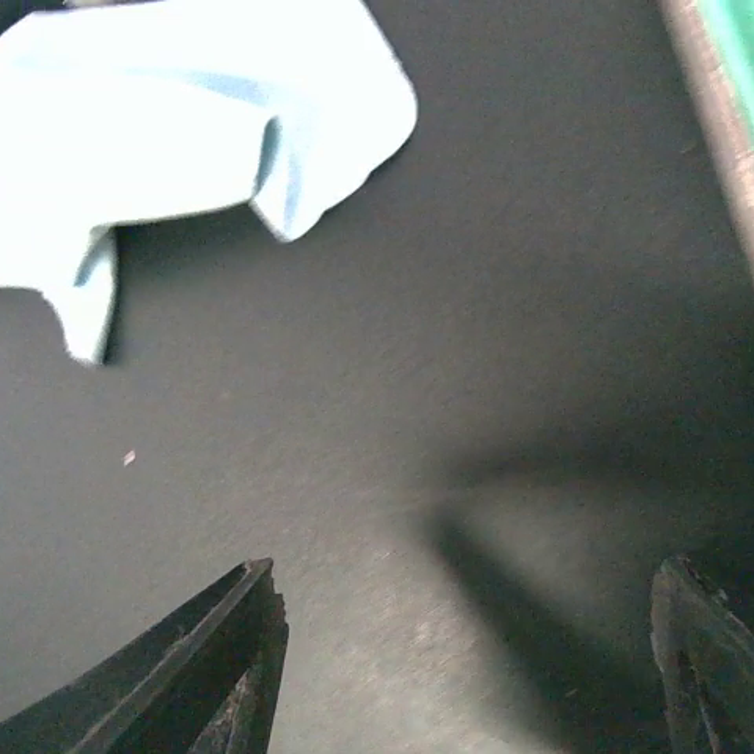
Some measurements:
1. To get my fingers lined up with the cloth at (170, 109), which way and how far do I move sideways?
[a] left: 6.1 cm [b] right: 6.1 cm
a
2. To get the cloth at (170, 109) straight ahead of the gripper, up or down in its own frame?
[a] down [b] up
b
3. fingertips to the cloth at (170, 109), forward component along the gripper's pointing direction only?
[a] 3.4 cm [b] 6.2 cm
b
